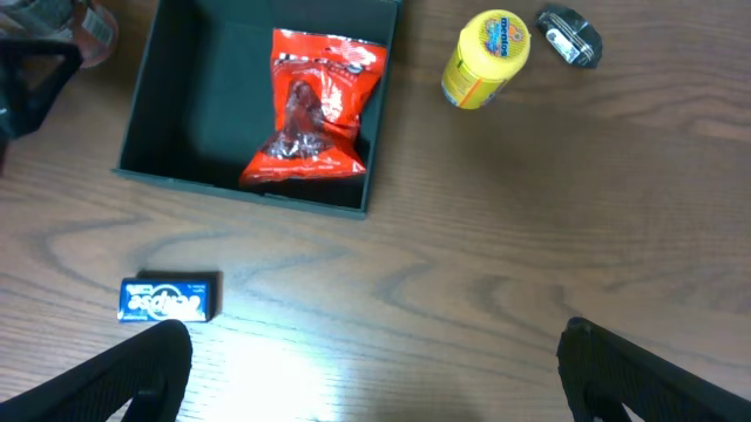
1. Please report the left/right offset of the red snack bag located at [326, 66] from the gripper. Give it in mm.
43 to the left
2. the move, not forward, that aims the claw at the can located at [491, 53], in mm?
92 to the right, then 59 up
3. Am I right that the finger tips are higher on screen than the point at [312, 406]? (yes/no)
yes
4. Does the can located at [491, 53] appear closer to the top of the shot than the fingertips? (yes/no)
yes
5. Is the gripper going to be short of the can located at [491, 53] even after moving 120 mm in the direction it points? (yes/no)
yes
